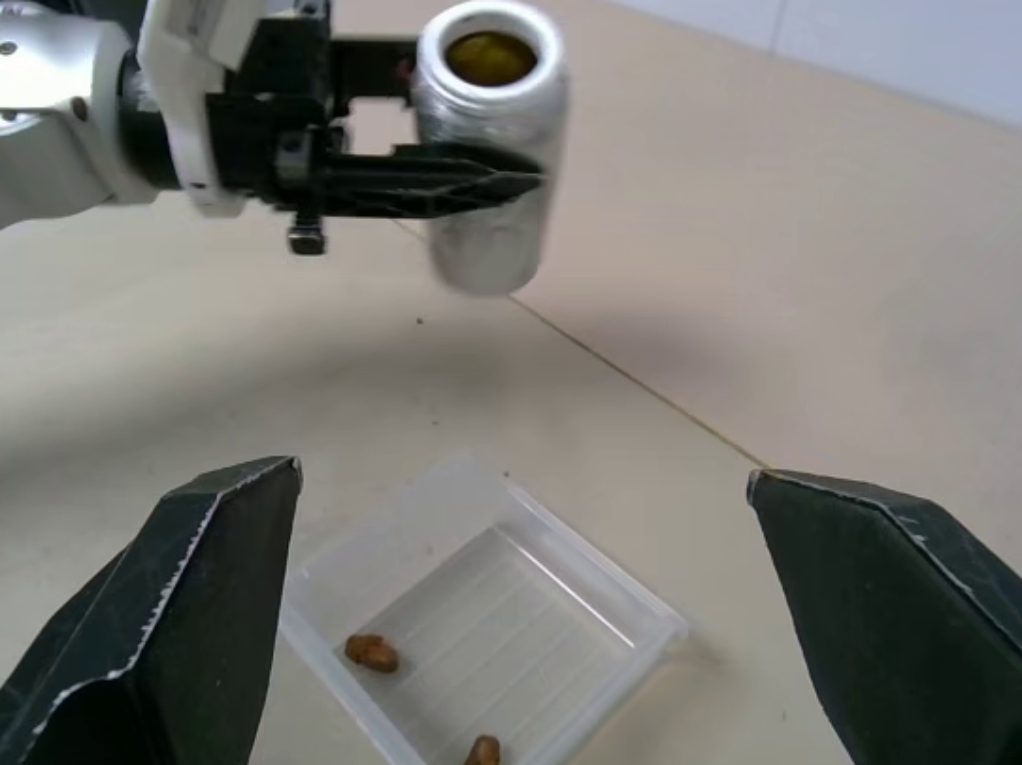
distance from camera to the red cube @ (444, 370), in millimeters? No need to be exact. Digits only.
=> Not in the image
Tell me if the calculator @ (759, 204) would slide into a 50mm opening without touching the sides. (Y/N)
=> Not in frame
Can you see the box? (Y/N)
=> Y
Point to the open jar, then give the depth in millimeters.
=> (489, 134), 228mm
